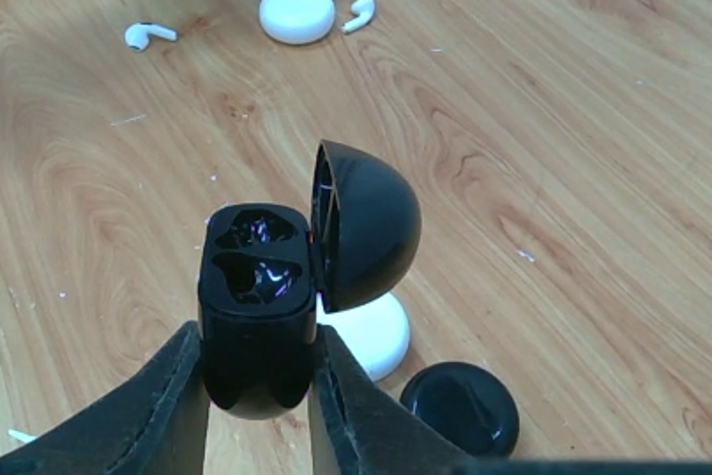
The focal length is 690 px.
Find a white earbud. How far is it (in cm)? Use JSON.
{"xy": [140, 34], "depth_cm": 44.1}
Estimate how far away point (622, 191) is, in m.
0.37
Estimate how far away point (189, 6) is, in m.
0.47
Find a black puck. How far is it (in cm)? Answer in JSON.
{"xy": [458, 398], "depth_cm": 28.1}
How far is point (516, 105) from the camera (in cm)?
41.1
